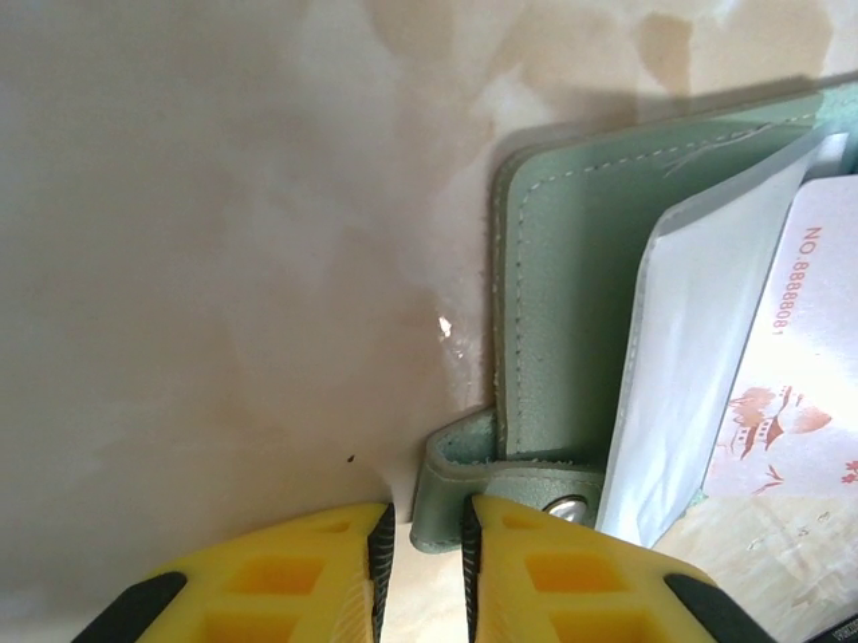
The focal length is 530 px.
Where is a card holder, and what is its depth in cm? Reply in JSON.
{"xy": [579, 204], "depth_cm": 7.1}
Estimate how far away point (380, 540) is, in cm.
8.2
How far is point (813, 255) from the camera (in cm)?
8.9
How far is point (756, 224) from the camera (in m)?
0.08
